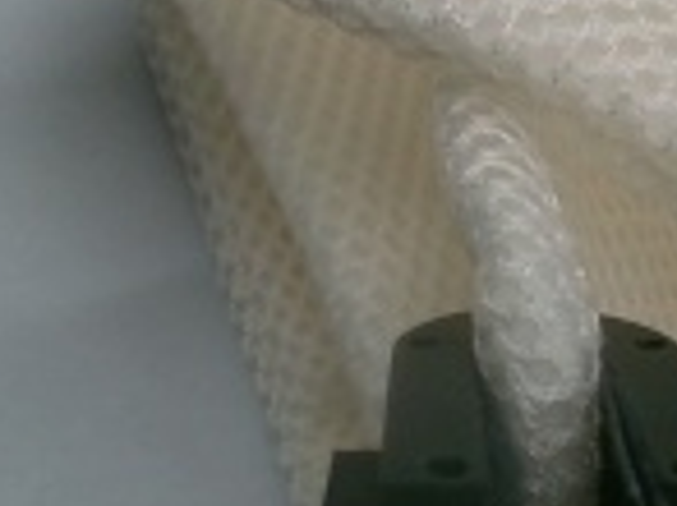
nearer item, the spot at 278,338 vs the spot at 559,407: The spot at 559,407
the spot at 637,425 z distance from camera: 0.082 m
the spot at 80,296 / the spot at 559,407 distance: 0.091 m
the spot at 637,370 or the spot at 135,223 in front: The spot at 637,370
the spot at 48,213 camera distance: 0.164 m
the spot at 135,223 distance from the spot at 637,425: 0.104 m
